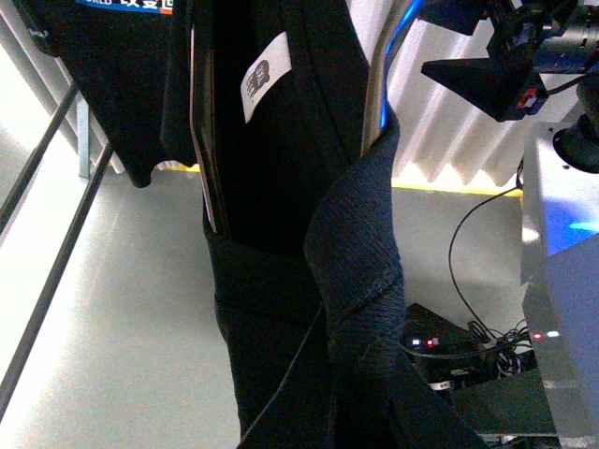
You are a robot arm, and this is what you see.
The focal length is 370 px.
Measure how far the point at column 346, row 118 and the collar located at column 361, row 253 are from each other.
4.5 cm
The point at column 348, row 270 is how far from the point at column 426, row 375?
121.0 cm
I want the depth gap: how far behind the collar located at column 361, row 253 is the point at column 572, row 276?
27.1 cm
